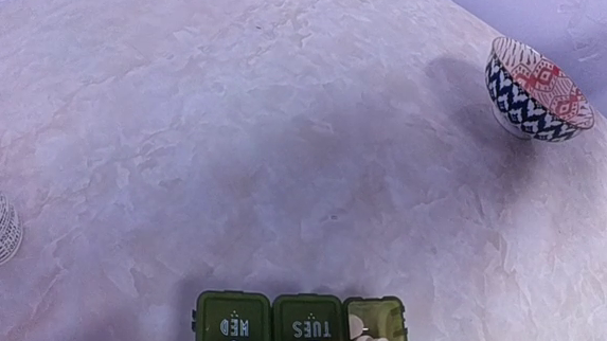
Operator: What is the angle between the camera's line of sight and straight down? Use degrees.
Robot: 41 deg
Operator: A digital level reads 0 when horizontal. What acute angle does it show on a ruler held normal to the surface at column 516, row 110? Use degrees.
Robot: 22 deg
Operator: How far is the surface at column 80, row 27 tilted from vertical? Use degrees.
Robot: 90 deg
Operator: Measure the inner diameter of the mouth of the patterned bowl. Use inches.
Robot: 4 in
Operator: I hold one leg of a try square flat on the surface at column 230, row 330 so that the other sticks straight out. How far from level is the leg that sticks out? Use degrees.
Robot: 85 deg
